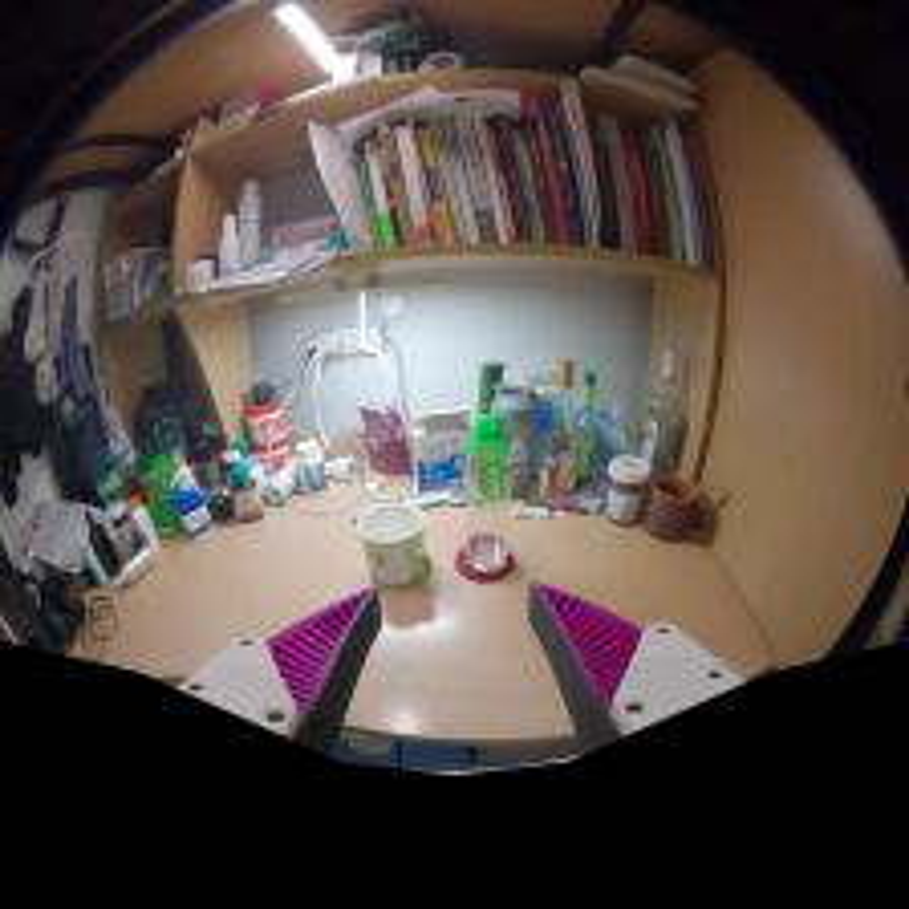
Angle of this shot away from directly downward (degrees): 66°
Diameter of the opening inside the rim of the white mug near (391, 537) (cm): 8.9 centimeters
